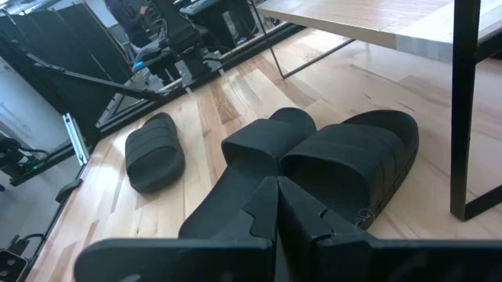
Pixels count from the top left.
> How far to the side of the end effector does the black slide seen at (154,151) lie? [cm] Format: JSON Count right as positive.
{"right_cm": -17.4}
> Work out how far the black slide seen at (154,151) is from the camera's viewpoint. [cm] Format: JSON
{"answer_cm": 42.3}
